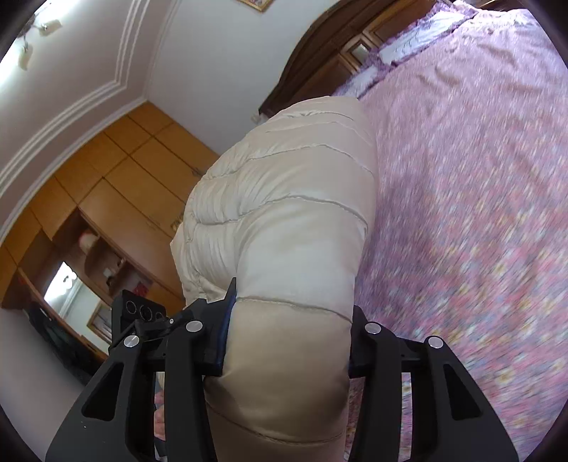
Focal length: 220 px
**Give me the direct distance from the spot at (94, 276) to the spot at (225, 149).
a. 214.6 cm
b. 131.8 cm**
a

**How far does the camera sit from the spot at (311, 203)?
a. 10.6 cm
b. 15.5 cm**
a

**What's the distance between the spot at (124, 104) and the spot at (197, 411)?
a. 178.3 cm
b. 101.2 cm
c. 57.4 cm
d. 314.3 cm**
d

